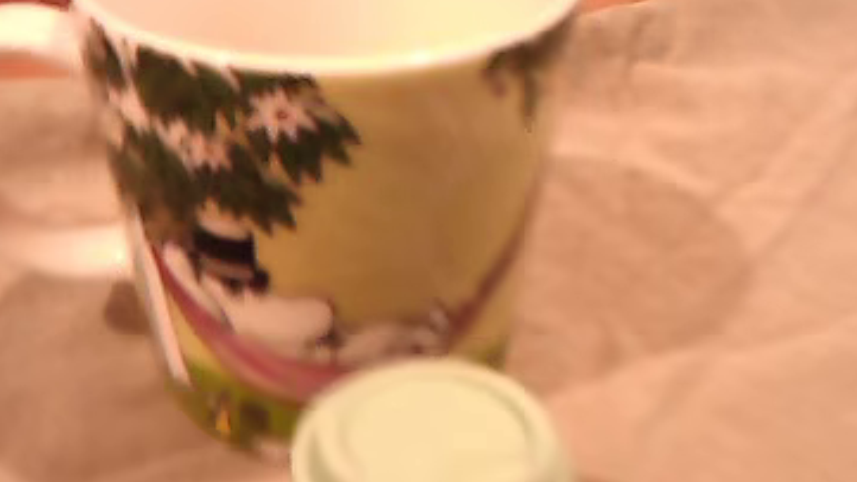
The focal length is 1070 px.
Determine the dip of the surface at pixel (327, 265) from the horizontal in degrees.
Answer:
85
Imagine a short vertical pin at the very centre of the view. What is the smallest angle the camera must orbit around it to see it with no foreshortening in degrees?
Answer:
34
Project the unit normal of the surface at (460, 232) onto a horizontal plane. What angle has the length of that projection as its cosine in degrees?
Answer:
6
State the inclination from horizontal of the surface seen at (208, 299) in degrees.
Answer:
85
